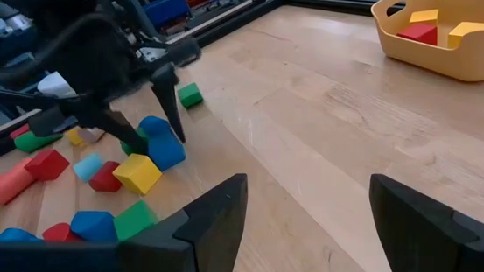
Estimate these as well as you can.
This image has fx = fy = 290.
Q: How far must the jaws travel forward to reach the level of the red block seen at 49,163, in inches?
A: About 9.6 in
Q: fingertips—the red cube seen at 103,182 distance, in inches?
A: About 11.6 in
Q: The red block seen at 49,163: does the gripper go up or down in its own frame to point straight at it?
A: Down
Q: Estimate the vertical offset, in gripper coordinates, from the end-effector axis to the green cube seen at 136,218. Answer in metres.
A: Down: 0.099 m
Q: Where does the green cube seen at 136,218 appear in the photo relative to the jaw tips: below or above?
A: Below
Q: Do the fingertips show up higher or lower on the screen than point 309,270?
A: Higher
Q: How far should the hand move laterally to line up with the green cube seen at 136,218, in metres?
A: Left: 0.136 m
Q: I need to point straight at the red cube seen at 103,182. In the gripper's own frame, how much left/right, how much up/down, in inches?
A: Left: 8.2 in; down: 4.1 in
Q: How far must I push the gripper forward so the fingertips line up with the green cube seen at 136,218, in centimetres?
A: About 11.0 cm
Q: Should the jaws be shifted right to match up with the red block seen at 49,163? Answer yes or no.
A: No
